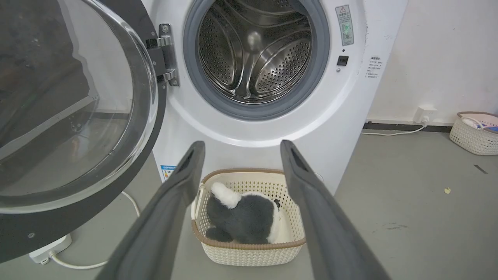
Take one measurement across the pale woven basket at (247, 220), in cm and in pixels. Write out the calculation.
True size ~ 25.5 cm
Edges: (245, 169), (250, 266)
Size in pixels = sqrt((250 - 245)**2 + (266 - 169)**2) = 97 px
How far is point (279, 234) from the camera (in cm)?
50.2
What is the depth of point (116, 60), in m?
0.286
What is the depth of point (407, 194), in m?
0.719
